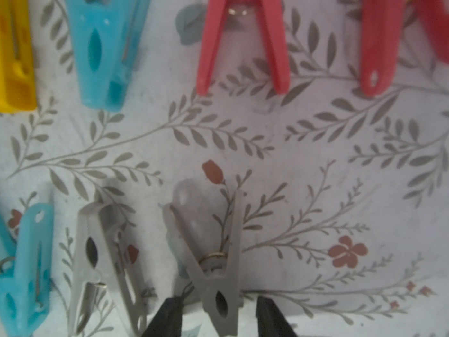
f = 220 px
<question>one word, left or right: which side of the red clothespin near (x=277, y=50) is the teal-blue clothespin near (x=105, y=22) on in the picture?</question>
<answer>left</answer>
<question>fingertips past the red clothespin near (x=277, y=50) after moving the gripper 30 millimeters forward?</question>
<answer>yes</answer>
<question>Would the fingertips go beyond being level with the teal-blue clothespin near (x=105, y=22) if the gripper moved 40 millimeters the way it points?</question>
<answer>yes</answer>
